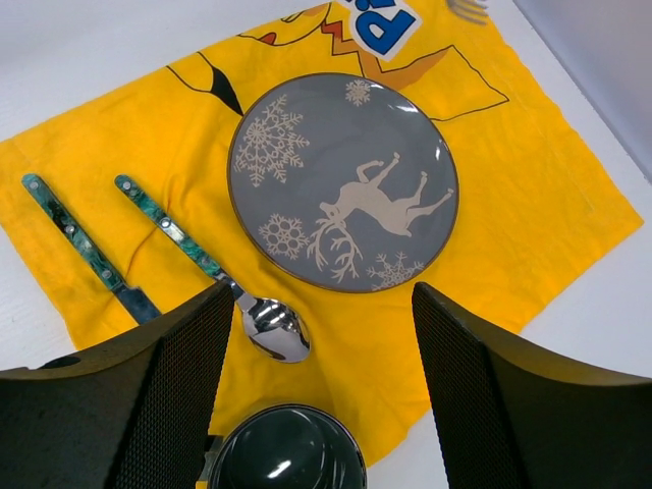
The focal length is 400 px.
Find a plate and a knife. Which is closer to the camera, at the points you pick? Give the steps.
Plate: pixel (344, 188), depth ≈ 36.9 cm
Knife: pixel (139, 306), depth ≈ 30.6 cm
Depths: 30.6 < 36.9
Closer: knife
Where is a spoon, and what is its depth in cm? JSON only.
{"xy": [275, 328], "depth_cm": 30.6}
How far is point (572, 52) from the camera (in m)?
0.493
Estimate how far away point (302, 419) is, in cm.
24.7
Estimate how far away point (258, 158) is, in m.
0.352
